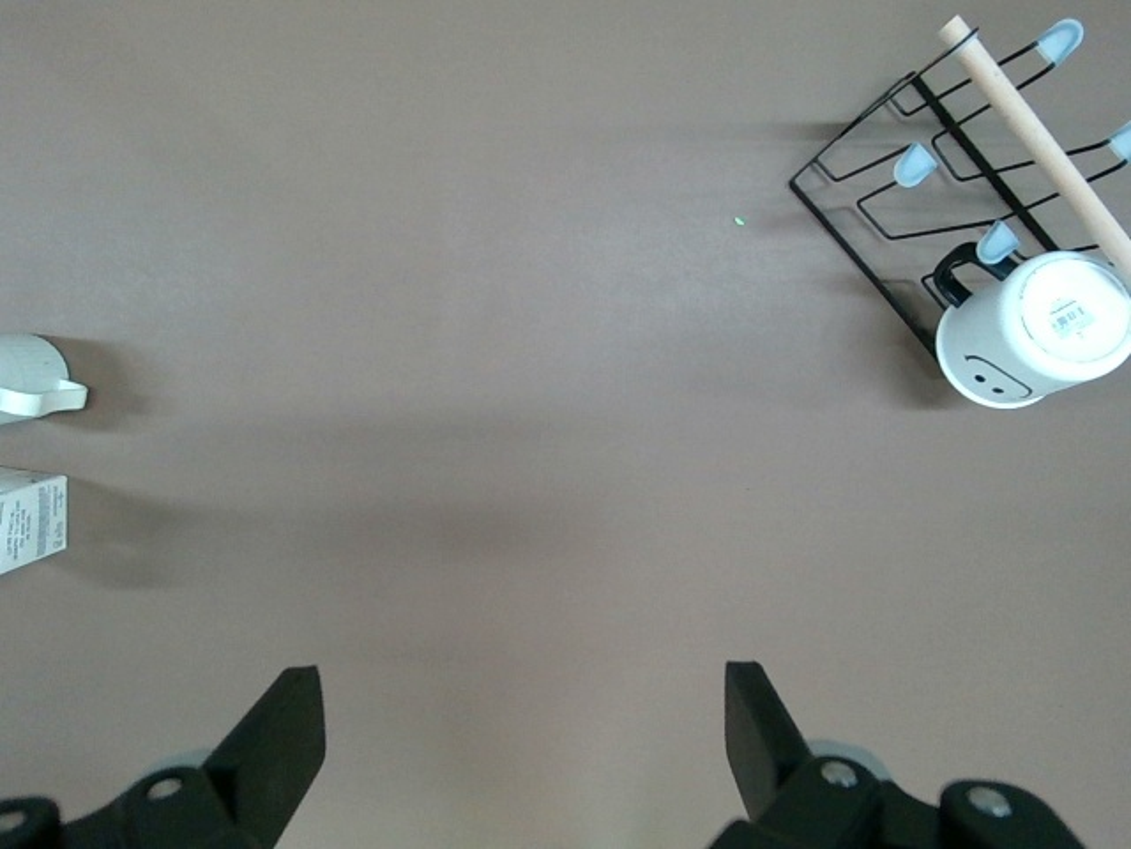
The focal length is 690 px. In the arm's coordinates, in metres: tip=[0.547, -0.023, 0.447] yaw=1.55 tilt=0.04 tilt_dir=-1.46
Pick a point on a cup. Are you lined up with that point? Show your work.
Cup: at (1047, 328)
Spot straight below the gripper: (574, 433)
Error right in the picture ≈ 0.309 m
Error up in the picture ≈ 0.085 m
Picture right, in the arm's axes = (cos(yaw), sin(yaw)) = (cos(1.55), sin(1.55)) = (0.021, 1.000)
Picture up, in the arm's axes = (-sin(yaw), cos(yaw)) = (-1.000, 0.021)
Move = error right * picture right + error up * picture up = 0.309 * (0.021, 1.000) + 0.085 * (-1.000, 0.021) = (-0.079, 0.311) m
New position = tip + move = (0.547, -0.023) + (-0.079, 0.311) = (0.468, 0.288) m
Length of the move = sqrt((-0.079)^2 + 0.311^2) = 0.321 m
Lined up (within 0.02 m)? 0.321 >= 0.02, so no
